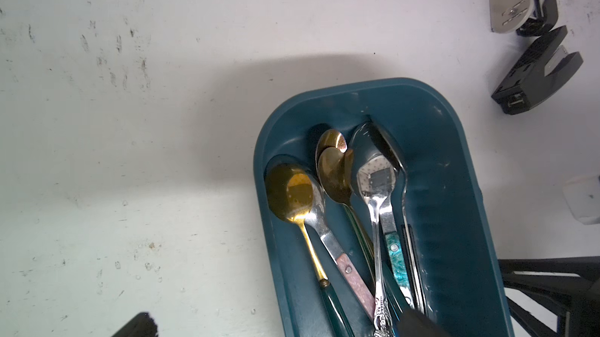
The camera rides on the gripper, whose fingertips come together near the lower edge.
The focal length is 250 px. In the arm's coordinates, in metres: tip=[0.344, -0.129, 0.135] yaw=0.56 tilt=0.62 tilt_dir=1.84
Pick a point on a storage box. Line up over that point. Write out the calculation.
Storage box: at (471, 191)
Where the gripper would land: (250, 261)
Offset right in the picture ~ 0.162 m
Offset up in the picture ~ 0.054 m
Picture right, in the arm's axes = (cos(yaw), sin(yaw)) = (cos(0.56), sin(0.56)) = (0.847, 0.531)
Picture up, in the arm's axes = (-sin(yaw), cos(yaw)) = (-0.531, 0.847)
Move = offset right * picture right + offset up * picture up = 0.162 * (0.847, 0.531) + 0.054 * (-0.531, 0.847) = (0.109, 0.132) m
Target = tip + move = (0.344, -0.129) + (0.109, 0.132) = (0.453, 0.003) m
Distance to move = sqrt(0.109**2 + 0.132**2) = 0.171 m
Lined up before moving (within 0.02 m)? 0.171 >= 0.02, so no
